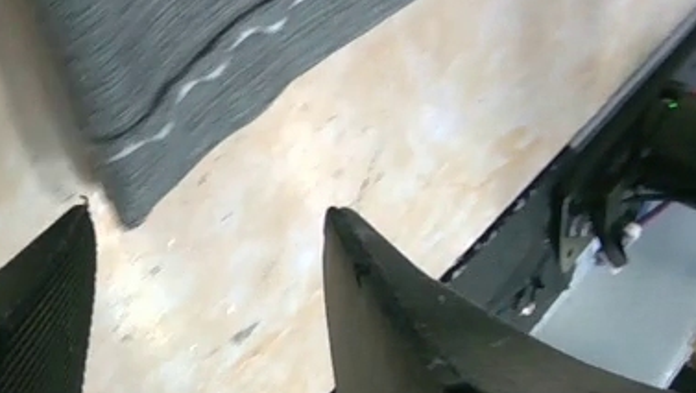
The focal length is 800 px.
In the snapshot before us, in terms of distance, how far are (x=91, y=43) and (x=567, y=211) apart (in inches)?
13.52

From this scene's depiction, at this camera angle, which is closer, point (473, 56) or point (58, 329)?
point (58, 329)

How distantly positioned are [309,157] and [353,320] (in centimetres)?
14.8

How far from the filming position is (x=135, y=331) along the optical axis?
23.0cm

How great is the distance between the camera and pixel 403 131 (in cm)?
30.3

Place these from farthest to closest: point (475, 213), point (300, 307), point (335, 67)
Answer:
point (475, 213), point (300, 307), point (335, 67)

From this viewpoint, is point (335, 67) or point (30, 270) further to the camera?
point (335, 67)

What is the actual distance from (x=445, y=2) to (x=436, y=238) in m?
0.116

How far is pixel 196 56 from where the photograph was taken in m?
0.185

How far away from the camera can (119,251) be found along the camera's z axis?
21.0cm

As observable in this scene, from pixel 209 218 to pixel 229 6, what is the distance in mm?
70

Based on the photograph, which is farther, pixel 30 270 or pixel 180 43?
pixel 180 43

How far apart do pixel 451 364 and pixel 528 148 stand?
333mm

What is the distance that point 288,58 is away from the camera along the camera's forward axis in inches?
8.43

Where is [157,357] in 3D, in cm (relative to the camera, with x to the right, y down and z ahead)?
(-5.9, 4.9, 24.3)

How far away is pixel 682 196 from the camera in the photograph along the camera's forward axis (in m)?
0.486

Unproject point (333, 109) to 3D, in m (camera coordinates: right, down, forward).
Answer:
(-0.006, -0.028, 0.261)

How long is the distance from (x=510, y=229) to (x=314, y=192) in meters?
0.178

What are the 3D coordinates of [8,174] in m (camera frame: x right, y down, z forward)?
(-0.076, -0.005, 0.170)

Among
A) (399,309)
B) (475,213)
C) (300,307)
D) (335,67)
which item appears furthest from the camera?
(475,213)

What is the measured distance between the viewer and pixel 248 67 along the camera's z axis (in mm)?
200

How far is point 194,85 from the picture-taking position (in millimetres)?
185

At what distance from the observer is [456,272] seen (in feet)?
1.300
